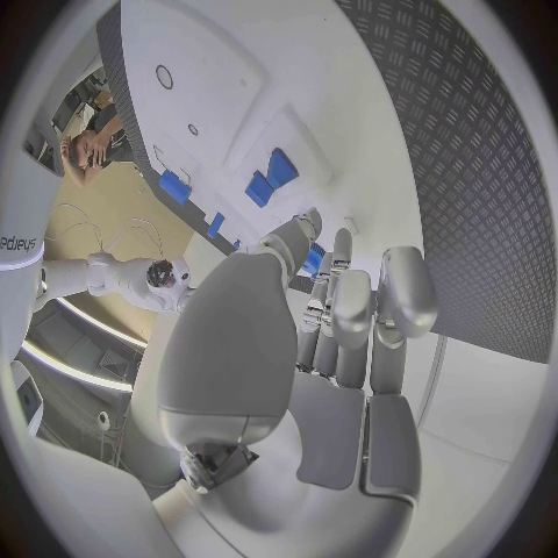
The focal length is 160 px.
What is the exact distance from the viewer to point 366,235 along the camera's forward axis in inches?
5.32

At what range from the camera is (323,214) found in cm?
14.5

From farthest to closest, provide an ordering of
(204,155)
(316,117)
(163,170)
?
(163,170) → (204,155) → (316,117)

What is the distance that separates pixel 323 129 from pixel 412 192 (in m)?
0.066

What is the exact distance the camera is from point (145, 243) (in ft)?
4.518

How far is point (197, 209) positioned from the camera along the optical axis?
370mm

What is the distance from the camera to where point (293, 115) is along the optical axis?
0.254 ft

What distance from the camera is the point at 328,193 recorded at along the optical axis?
0.121 m

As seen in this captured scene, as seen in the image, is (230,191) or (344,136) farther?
(230,191)

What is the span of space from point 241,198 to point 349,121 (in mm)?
154

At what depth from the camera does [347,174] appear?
0.097 meters

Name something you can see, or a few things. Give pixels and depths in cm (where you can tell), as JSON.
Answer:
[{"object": "small peg", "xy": [315, 259], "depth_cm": 19.6}, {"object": "board", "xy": [222, 70]}]

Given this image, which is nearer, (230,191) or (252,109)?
(252,109)

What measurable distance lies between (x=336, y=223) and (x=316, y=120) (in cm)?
8.5

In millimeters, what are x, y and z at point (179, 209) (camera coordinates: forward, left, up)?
(493, 376, 209)

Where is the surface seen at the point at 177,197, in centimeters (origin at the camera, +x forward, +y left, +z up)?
(24.4, 19.5, 12.5)

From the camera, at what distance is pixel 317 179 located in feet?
0.348

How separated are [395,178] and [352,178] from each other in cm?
3.0
